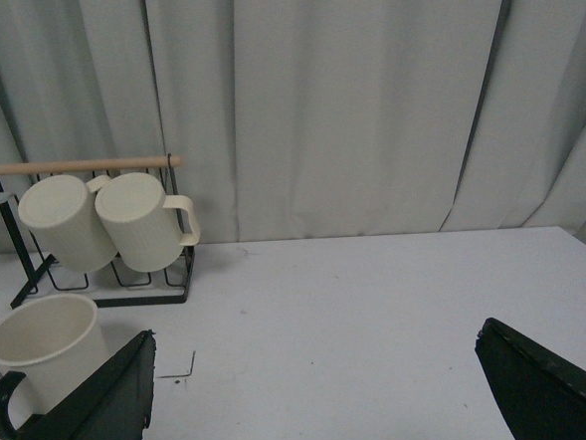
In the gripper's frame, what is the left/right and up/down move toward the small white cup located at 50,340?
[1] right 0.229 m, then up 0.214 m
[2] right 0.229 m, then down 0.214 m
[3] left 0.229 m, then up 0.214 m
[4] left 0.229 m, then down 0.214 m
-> 4
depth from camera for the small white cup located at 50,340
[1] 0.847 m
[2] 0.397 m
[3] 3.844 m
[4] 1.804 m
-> 2
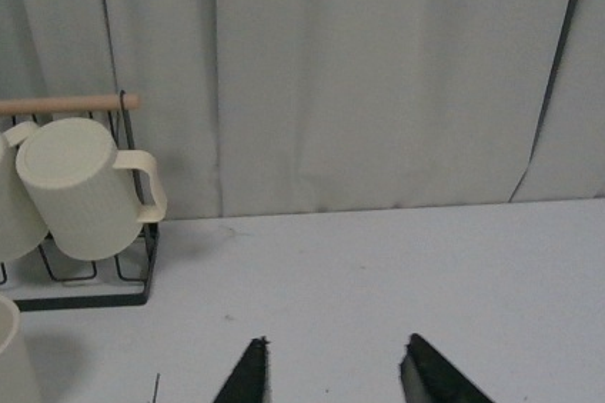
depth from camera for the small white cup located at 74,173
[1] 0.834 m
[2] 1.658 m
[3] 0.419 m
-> 3
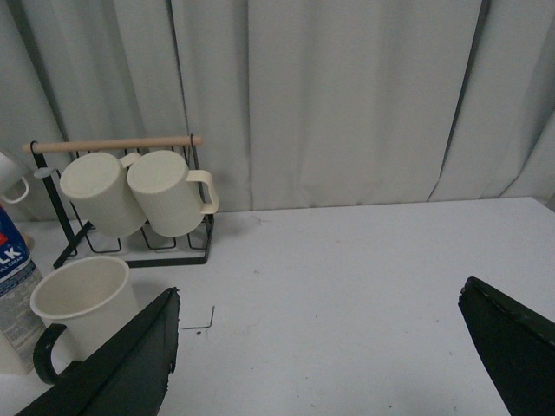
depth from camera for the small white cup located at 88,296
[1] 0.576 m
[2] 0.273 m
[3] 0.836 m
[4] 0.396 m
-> 4
